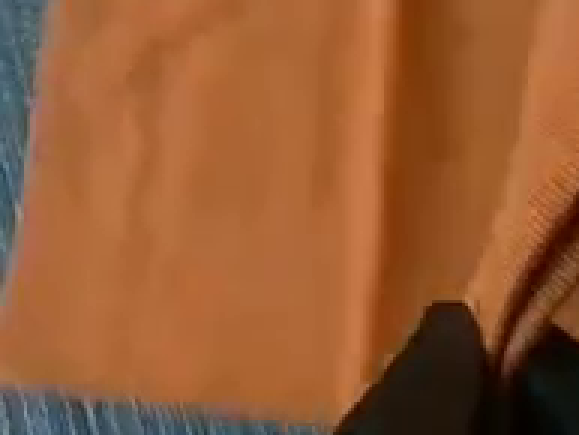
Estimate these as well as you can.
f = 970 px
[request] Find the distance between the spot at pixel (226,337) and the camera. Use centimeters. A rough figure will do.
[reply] 29 centimeters
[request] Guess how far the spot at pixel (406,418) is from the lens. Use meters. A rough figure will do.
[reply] 0.08 meters
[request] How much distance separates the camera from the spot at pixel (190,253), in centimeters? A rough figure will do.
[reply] 30 centimeters
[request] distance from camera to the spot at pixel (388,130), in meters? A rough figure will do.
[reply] 0.28 meters
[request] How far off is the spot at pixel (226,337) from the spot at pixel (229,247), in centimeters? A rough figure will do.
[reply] 3 centimeters
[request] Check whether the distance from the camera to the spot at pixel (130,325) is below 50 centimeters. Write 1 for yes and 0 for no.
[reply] 1
